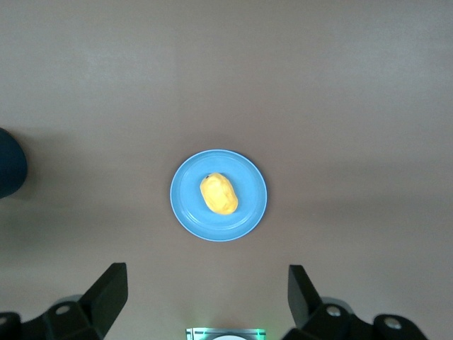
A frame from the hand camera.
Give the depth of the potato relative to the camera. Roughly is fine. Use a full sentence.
The depth of the potato is 526 millimetres.

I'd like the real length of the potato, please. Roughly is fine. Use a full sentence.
The length of the potato is about 87 millimetres.

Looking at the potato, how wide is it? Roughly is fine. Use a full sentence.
In reality, the potato is 59 millimetres wide.

